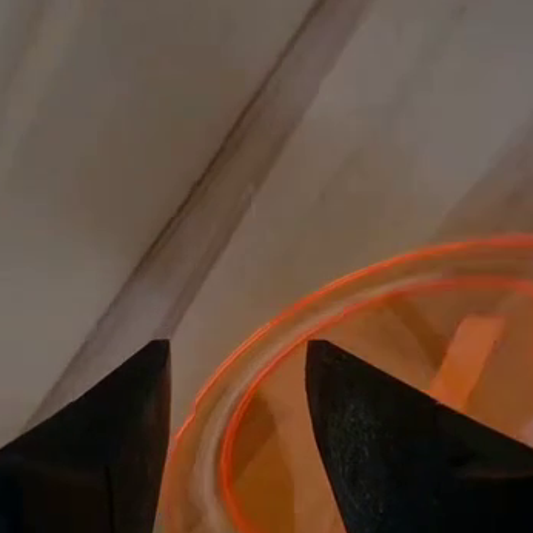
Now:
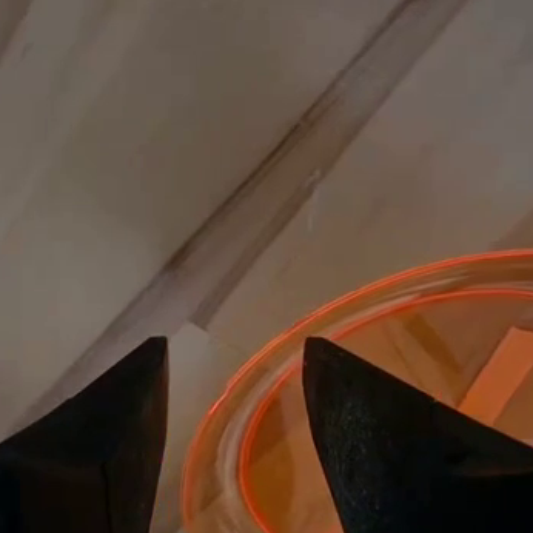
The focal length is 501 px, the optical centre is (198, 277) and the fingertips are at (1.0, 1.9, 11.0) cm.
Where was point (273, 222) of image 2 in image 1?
[221, 230]
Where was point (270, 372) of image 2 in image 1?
[238, 382]
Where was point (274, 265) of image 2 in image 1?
[231, 271]
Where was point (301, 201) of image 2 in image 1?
[243, 209]
